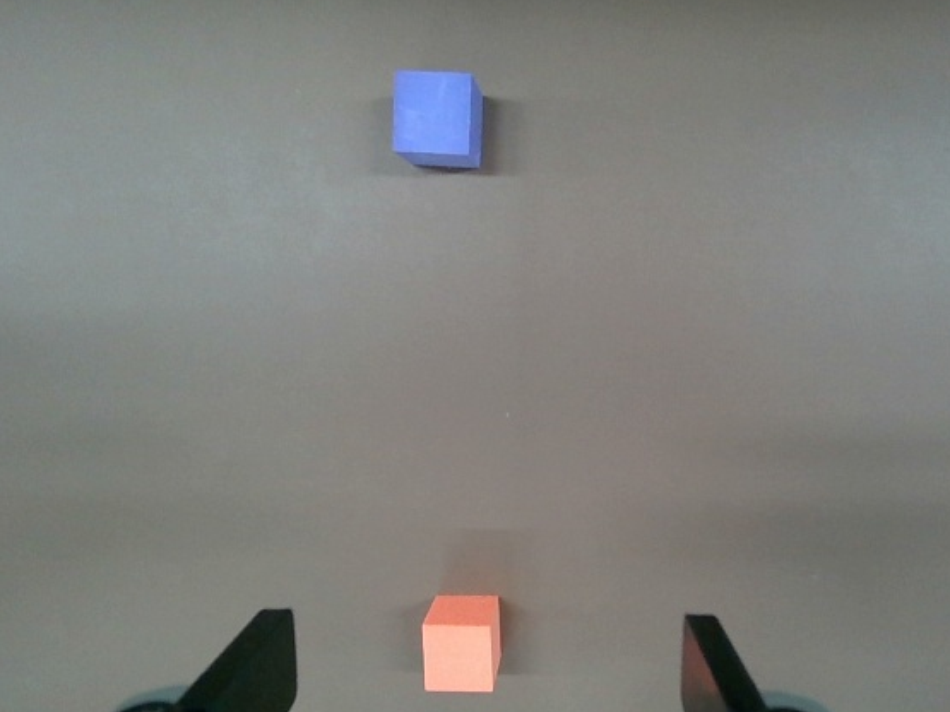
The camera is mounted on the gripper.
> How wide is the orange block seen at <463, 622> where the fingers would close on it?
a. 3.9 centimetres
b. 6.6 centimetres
b. 6.6 centimetres
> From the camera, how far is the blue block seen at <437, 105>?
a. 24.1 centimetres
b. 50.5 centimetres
b. 50.5 centimetres
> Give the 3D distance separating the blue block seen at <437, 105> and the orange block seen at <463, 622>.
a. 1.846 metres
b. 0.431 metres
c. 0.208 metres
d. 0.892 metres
b. 0.431 metres
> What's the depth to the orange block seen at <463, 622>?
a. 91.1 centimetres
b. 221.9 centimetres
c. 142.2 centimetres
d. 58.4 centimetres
d. 58.4 centimetres
